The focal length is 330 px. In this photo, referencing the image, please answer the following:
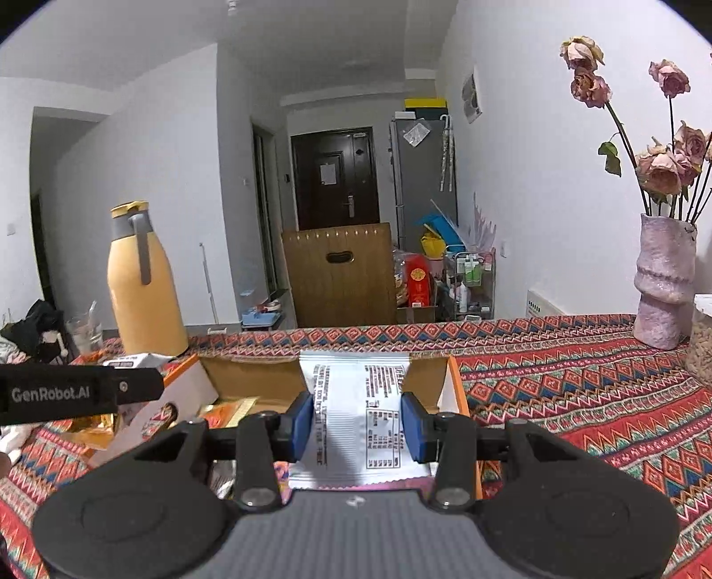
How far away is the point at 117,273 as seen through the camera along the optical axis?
0.479 meters

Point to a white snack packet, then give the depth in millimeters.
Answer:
(356, 401), 136 millimeters

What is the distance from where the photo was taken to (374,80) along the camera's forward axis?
11.398 feet

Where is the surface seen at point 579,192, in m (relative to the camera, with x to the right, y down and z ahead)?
(0.733, -0.424, 0.851)

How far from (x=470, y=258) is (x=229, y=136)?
2.344m

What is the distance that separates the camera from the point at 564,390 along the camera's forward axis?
36.7cm

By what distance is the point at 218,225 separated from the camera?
2.551m

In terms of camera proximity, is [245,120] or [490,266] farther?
[245,120]

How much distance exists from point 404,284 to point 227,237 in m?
1.674

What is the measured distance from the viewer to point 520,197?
1.365m

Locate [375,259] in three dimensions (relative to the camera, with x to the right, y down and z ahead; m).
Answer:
(0.063, -0.218, 1.155)

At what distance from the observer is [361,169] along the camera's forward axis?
4400 millimetres

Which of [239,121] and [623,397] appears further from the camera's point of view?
[239,121]

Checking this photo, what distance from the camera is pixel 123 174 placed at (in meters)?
2.383

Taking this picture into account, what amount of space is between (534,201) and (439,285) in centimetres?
91.2

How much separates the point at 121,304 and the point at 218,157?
2.397m

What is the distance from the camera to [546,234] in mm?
1164

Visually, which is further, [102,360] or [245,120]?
[245,120]
